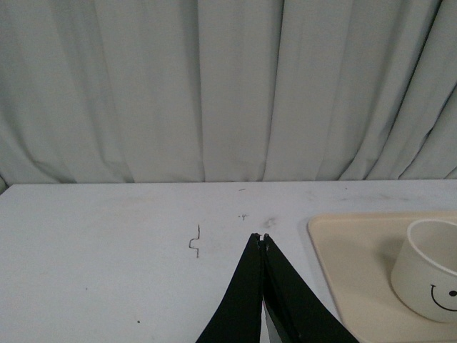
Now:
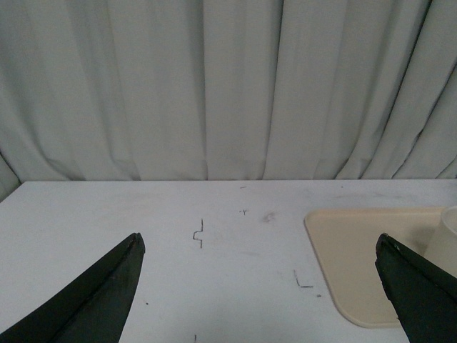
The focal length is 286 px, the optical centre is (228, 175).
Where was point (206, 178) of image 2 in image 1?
[203, 180]
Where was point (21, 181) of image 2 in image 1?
[8, 185]
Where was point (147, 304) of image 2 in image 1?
[138, 322]
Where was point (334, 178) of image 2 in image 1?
[338, 179]
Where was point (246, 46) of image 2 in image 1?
[245, 39]
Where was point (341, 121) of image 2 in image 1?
[346, 120]
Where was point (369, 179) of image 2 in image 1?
[375, 180]
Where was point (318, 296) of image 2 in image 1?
hidden
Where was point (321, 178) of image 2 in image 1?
[324, 179]
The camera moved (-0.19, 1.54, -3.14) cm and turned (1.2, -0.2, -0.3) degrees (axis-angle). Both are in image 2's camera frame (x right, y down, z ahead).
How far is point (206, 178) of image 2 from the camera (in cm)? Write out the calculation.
Match in image 1: (203, 180)
Lens distortion: small
Without the rotation = (203, 180) rotated by (-1.2, 0.2, 0.3) degrees = (204, 186)
Disparity in y = 186 - 178 = 8 px, too small to triangulate
Depth by eye ≈ 60.8 cm
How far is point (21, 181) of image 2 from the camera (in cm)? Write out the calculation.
Match in image 1: (8, 185)
Lens distortion: small
Without the rotation = (8, 185) rotated by (-1.2, 0.2, 0.3) degrees = (9, 190)
Disparity in x = 9 - 21 = -12 px
Pixels from centre = 9 - 228 = -219 px
Depth = (focal length · move right - pixels from centre · move ahead) / disparity = (286 · (-0.19) - (-219) · (-3.14)) / (-12) = (-54.34 - 687.66) / (-12) = -742 / (-12) = 61.8 cm
